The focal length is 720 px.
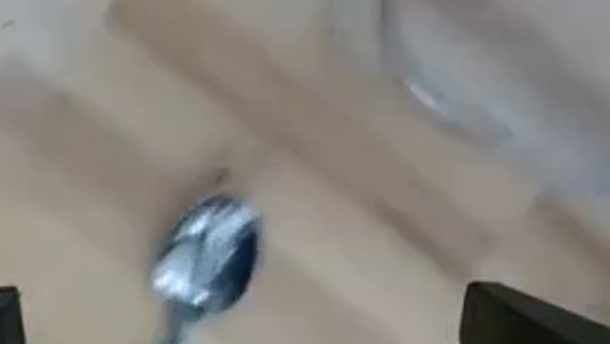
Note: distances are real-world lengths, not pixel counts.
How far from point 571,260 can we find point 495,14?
108 mm

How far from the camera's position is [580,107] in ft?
1.02

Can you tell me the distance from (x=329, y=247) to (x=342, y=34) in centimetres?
8.5

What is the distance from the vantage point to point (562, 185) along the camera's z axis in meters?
0.31

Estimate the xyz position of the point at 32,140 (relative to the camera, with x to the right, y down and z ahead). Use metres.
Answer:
(-0.106, -0.012, 0.267)

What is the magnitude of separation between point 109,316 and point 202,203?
0.197 feet

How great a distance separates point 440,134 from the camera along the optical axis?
0.986 ft

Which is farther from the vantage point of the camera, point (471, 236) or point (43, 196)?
point (471, 236)

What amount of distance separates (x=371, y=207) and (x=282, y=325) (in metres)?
0.06

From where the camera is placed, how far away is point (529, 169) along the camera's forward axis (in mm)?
310

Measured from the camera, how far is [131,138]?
27.5cm

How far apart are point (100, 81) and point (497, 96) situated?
15.7cm

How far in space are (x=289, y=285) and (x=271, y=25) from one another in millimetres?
104

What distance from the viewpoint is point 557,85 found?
1.006 feet

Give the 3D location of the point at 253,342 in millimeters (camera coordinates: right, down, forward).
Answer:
(-22, 71, 297)

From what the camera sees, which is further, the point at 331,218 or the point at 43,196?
the point at 331,218

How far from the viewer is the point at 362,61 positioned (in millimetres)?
289

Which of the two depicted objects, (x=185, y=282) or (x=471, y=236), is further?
(x=471, y=236)

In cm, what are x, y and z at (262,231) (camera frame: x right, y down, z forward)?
(-1.8, 2.4, 29.1)

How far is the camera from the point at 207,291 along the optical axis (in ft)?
0.92

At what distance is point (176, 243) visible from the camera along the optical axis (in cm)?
27.8
